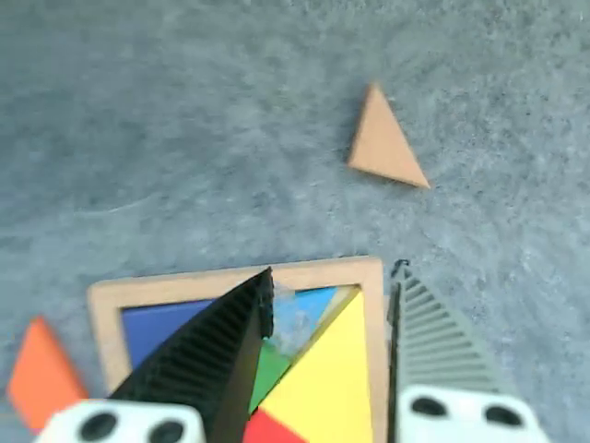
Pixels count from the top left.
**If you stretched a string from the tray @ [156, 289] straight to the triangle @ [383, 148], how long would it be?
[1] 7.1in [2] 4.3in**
[2] 4.3in

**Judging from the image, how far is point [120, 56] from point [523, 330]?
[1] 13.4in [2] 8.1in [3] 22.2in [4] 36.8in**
[2] 8.1in

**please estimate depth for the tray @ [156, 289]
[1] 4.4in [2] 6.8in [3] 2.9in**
[2] 6.8in

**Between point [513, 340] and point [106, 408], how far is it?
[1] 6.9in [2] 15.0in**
[1] 6.9in

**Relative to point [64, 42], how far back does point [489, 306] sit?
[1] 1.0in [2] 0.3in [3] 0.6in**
[1] 1.0in

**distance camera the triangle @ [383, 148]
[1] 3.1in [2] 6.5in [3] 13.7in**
[2] 6.5in

